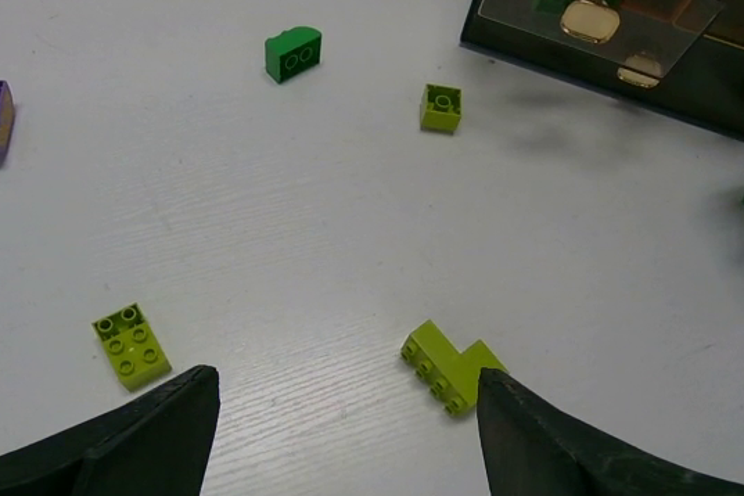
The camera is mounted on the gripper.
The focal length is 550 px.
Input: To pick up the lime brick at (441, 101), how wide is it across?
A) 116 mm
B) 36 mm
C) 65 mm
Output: B
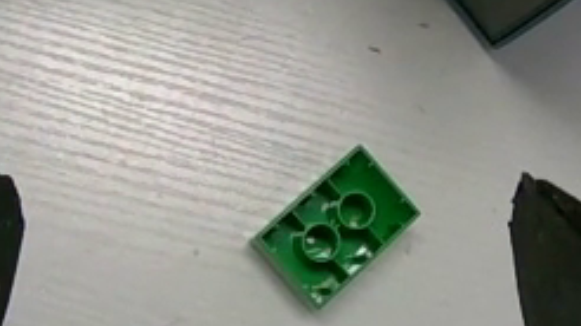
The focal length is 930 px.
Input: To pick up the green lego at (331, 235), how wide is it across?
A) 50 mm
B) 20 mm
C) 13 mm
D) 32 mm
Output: D
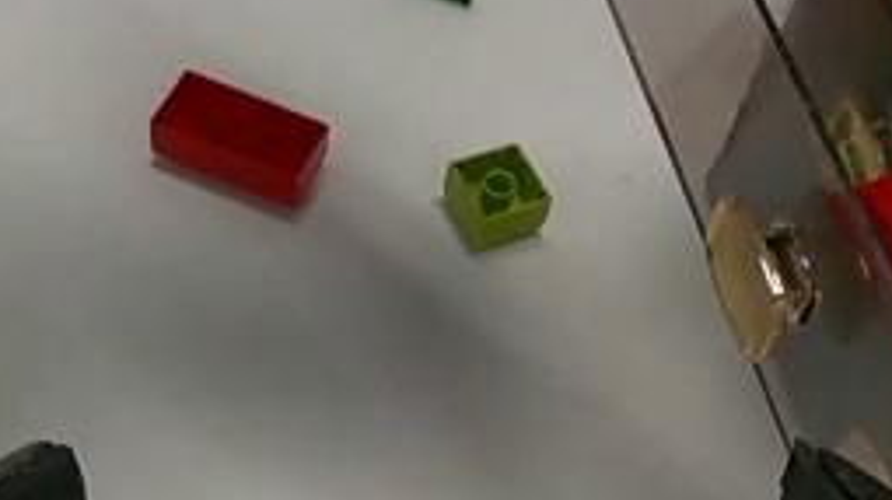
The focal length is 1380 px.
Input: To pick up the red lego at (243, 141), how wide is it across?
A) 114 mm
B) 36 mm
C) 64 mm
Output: B
